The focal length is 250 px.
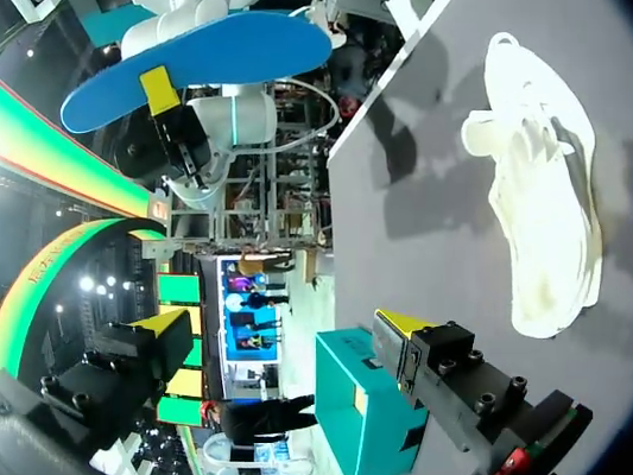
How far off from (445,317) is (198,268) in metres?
7.007

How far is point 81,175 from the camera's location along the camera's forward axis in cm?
308.0

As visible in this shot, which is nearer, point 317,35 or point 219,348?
point 317,35

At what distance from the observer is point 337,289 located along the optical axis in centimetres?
93.7

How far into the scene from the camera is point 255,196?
2.373m

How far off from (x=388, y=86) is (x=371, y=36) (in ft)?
5.908

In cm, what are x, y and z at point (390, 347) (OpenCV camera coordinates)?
(3.0, 4.4, 9.2)

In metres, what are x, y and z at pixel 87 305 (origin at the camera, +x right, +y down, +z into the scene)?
(-4.706, 1.544, 3.462)

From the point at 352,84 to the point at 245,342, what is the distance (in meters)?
6.858

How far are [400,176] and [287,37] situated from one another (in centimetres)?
39.3

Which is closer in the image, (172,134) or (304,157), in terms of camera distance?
(172,134)

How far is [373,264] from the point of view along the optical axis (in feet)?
2.117

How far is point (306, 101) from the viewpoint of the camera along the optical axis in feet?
8.380

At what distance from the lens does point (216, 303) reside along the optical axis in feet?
21.249

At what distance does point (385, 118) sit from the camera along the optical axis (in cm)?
53.9

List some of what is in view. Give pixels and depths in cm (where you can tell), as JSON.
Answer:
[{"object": "insole", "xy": [201, 64], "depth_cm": 16.0}, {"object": "sneaker", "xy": [539, 213]}]

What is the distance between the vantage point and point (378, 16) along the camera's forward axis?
0.832m
